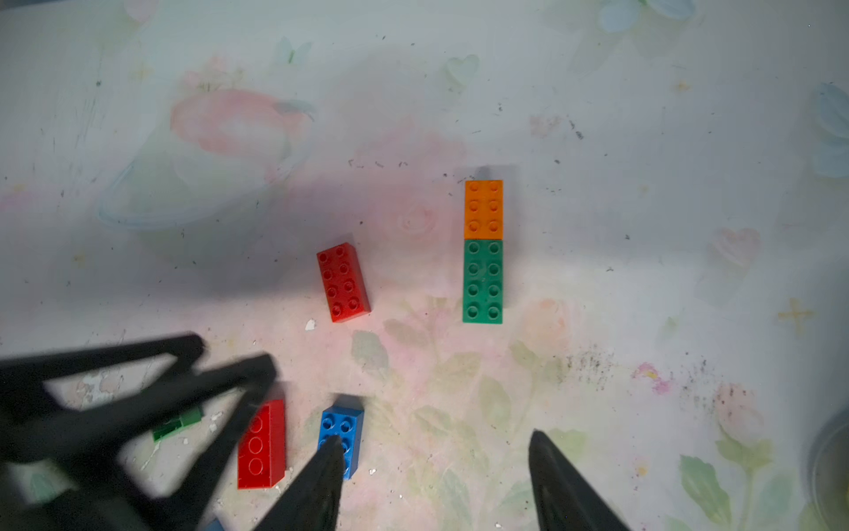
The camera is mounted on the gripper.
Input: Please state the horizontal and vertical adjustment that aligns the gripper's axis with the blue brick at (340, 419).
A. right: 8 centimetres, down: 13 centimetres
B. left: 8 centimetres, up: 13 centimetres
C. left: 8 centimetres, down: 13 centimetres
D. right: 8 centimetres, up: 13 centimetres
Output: C
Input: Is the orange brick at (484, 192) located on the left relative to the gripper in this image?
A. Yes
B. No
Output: B
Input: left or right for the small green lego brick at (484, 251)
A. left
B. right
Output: B
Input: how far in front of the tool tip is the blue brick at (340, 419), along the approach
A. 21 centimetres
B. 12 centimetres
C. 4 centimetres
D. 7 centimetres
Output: B
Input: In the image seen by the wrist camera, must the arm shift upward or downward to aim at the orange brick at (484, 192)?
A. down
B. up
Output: B
